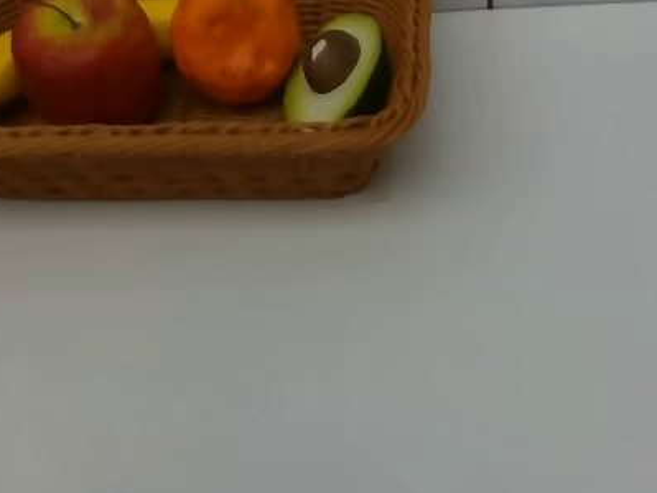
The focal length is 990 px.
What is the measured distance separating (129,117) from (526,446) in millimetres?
292

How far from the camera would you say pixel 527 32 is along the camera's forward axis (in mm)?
647

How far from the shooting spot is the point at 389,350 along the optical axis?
18.66 inches

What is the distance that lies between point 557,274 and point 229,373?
0.561ft

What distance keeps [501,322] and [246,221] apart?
153 millimetres

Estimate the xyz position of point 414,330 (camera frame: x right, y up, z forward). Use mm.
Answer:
(42, -41, 481)

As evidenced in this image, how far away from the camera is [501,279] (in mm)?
500

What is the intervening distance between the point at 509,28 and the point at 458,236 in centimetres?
19.2

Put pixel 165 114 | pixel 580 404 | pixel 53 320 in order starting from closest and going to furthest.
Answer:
pixel 580 404
pixel 53 320
pixel 165 114

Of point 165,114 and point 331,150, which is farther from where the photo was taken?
point 165,114

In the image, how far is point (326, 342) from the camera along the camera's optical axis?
1.576ft

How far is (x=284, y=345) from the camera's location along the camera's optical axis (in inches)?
18.94

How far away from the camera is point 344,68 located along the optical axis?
0.542m

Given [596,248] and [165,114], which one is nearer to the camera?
[596,248]

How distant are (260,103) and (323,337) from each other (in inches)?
6.75

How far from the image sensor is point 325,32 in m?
0.555

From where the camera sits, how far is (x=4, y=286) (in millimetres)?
526

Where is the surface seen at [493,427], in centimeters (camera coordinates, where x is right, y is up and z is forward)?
(7.3, -8.1, 43.7)

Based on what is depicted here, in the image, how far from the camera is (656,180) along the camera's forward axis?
1.771 ft

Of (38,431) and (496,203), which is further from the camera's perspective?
(496,203)

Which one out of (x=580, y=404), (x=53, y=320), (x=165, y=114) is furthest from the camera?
(x=165, y=114)

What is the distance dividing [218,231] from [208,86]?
8.6cm

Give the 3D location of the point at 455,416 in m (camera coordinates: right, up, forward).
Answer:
(0.057, -0.077, 0.444)
